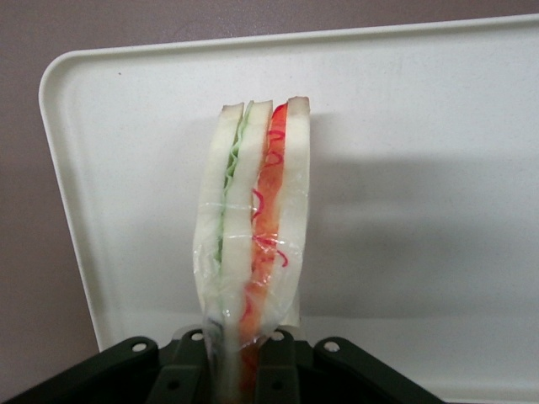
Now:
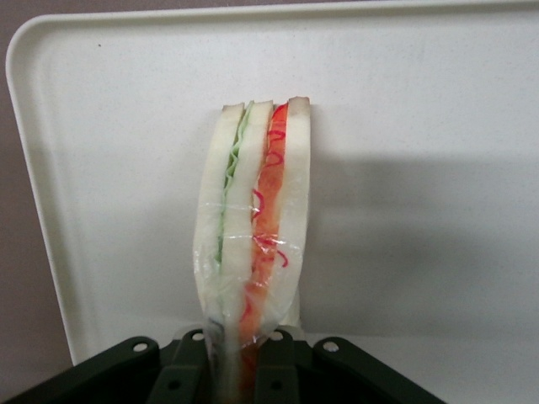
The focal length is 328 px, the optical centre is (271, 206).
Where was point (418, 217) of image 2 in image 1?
[406, 210]
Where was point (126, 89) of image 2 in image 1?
[144, 110]
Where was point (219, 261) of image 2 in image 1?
moved
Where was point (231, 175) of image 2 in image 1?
moved
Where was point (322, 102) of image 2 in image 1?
[317, 114]
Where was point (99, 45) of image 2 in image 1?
[120, 74]
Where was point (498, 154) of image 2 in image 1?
[471, 151]
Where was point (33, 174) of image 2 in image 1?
[63, 189]
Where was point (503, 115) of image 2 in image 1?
[472, 118]
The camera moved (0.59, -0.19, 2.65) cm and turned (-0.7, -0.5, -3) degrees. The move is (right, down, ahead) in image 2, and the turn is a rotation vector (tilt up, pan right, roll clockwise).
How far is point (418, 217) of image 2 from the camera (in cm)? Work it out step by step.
Same point in image 1: (406, 210)
Lens distortion: small
With the camera's turn undone = (406, 210) rotated by (0.7, 0.5, 3) degrees = (409, 213)
Disparity in x = 409 - 418 = -9 px, too small to triangulate
Estimated depth ≈ 19.4 cm
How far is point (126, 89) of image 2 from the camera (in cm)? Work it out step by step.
Same point in image 1: (144, 110)
Lens distortion: small
With the camera's turn undone = (144, 110) rotated by (0.7, 0.5, 3) degrees = (152, 100)
Disparity in x = 152 - 126 = 26 px
Pixels from centre = 152 - 271 = -119 px
Depth = (focal length · move right - pixels from centre · move ahead) / disparity = (328 · 0.59 - (-119) · 2.65) / 26 = (193.52 - (-315.35)) / 26 = 508.87 / 26 = 19.6 cm
